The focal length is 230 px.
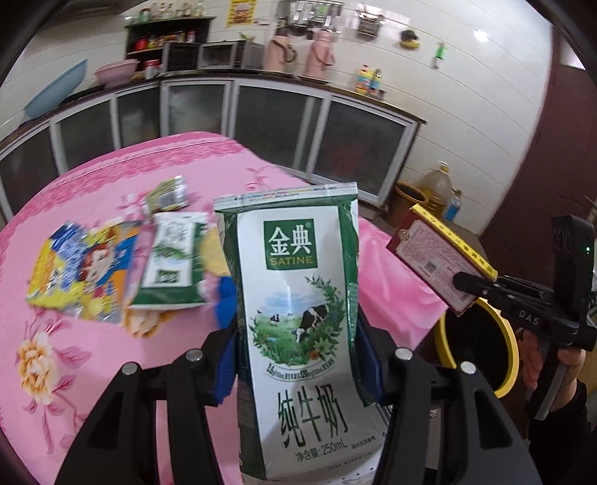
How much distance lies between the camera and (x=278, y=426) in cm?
7.5

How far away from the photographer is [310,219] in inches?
3.96

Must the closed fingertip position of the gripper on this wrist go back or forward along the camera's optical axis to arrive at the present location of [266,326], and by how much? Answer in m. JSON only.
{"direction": "back", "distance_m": 0.037}

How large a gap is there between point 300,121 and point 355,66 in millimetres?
748

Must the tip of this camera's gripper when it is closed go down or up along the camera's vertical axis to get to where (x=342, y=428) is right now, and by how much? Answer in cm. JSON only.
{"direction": "down", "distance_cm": 4.1}

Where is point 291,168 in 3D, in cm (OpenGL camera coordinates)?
(-4.3, 54.6, -139.1)

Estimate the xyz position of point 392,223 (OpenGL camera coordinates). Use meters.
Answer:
(0.643, 0.211, -1.467)

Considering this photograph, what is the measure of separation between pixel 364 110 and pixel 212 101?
97.9 centimetres

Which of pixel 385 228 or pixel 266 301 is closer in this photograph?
pixel 266 301

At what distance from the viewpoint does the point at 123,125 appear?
105.5 cm

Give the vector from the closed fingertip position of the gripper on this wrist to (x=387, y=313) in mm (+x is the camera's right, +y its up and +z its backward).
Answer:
(113, -41, -139)

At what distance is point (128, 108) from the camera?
1.005 metres

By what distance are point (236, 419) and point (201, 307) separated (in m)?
0.125

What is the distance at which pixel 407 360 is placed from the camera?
0.229 ft

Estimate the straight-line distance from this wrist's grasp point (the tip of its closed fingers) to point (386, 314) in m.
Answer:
0.183

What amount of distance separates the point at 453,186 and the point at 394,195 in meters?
0.782

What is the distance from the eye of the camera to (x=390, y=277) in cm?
31.8

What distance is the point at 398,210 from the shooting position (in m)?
1.392

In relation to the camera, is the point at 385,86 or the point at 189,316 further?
the point at 385,86

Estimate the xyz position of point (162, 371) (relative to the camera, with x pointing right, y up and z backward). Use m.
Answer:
(-0.052, -0.045, -0.068)

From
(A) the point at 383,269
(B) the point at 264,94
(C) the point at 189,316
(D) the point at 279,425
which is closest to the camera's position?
(D) the point at 279,425

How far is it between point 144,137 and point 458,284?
1.997 meters

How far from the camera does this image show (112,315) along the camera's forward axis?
0.191 metres

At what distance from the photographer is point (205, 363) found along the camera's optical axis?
7.2 centimetres

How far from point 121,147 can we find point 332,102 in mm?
1442

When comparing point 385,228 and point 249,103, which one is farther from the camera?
point 385,228

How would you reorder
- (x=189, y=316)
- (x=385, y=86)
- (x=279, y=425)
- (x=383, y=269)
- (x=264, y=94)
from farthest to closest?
(x=385, y=86)
(x=264, y=94)
(x=383, y=269)
(x=189, y=316)
(x=279, y=425)
